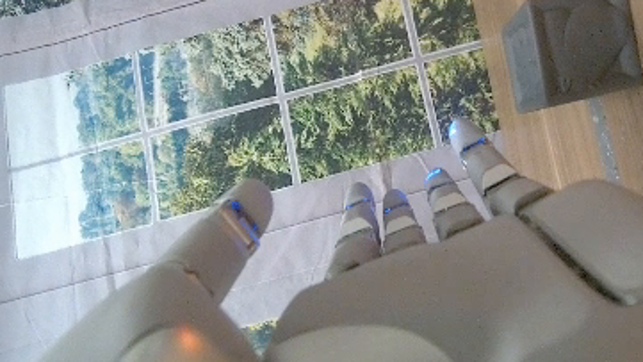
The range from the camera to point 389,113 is 543 mm.
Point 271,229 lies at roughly 564 mm from the camera.
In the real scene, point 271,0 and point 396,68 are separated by 209 mm, point to point.
